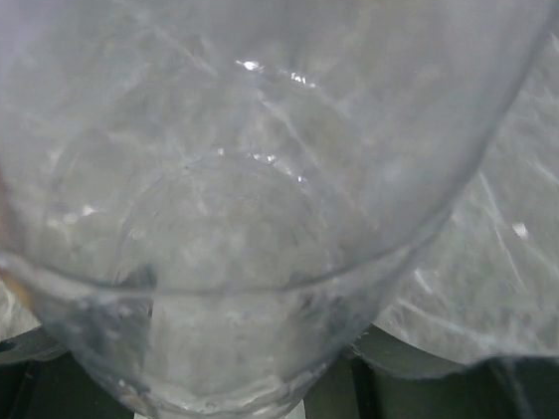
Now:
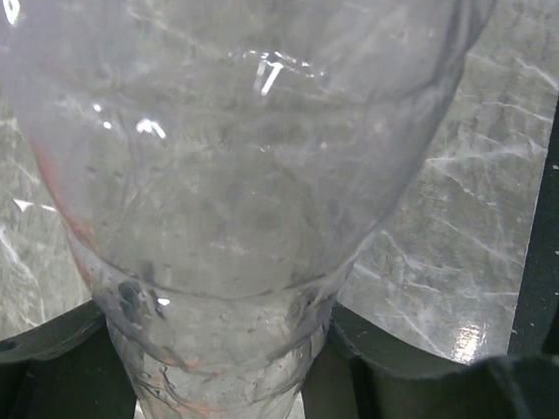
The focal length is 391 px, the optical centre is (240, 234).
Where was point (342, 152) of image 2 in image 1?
[397, 293]
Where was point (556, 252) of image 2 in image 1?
out of view
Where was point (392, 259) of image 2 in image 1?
hidden
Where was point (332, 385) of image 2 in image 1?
on the gripper
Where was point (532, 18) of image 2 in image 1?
out of view
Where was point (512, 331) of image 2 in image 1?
out of view
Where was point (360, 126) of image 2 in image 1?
[421, 277]
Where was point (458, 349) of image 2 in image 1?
out of view
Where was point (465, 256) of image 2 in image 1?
out of view
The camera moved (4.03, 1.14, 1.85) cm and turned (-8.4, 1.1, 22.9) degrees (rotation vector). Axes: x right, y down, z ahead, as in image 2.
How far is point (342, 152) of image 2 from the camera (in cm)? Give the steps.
In image 1: (397, 293)
Lens distortion: small
Without the rotation = (397, 293) rotated by (8.4, -1.1, -22.9) degrees = (388, 173)
Disparity in x = 388 - 342 = 46 px
Pixels from centre = 388 - 240 = 148 px
Depth = (focal length × move right - pixels from centre × move ahead) / disparity = (391 × 4.03 - 148 × 1.85) / 46 = (1575.73 - 273.8) / 46 = 1301.93 / 46 = 28.3 cm
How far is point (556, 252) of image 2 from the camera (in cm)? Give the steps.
In image 1: out of view, so can't triangulate
Depth by eye ≈ 23.6 cm
